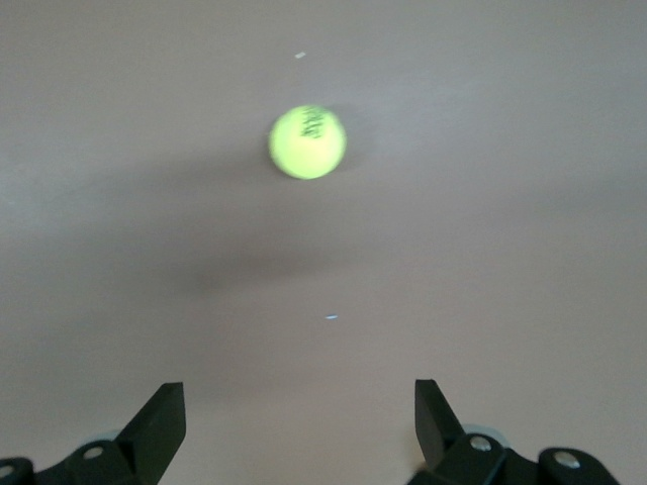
closer one (the point at (x=258, y=107), the point at (x=244, y=457)):
point at (x=258, y=107)
range to the point at (x=434, y=19) (centimetres):
38.2
camera-to-point at (x=108, y=54) distance (centimetres):
37.8
3D dist the point at (x=244, y=457) to the point at (x=434, y=19) (centimetres):
55.4
direct distance the point at (x=473, y=355)–the point at (x=258, y=107) (centimetres):
38.0
